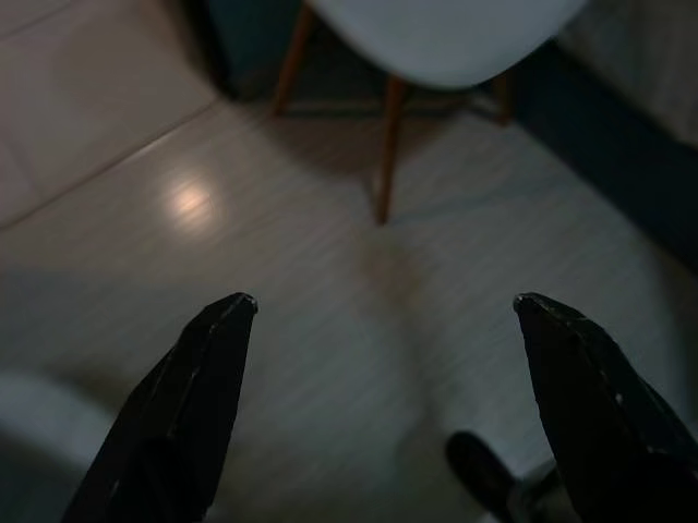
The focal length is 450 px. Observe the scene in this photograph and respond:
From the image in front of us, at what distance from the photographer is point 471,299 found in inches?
32.26

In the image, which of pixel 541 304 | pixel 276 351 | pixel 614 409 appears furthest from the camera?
pixel 276 351

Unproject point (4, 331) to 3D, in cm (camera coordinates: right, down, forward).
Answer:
(-65.1, 13.1, 82.3)

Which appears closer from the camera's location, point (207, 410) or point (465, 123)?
point (207, 410)

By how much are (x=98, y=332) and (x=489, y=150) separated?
846 millimetres

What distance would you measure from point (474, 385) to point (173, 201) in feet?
2.195

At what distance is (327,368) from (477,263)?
339mm

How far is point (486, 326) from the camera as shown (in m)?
0.799

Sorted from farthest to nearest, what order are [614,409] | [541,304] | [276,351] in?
[276,351] > [541,304] > [614,409]

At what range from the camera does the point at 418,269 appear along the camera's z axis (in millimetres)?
845

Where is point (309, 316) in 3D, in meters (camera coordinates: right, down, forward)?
(-0.085, 0.102, 0.819)

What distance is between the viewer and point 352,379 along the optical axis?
2.558 feet

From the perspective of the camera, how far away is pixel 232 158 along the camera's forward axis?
3.047ft

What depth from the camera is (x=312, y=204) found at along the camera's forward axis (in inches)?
35.10

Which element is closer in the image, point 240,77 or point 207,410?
point 207,410

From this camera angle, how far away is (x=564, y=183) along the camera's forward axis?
0.907 m

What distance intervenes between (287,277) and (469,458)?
436mm

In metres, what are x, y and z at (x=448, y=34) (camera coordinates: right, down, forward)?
(0.105, -0.256, 0.502)

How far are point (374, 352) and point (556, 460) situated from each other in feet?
2.351

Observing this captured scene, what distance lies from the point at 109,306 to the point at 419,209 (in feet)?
2.027

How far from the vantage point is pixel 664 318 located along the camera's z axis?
816 millimetres

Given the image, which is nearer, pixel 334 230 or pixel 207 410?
pixel 207 410

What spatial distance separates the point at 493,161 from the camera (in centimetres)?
92.7
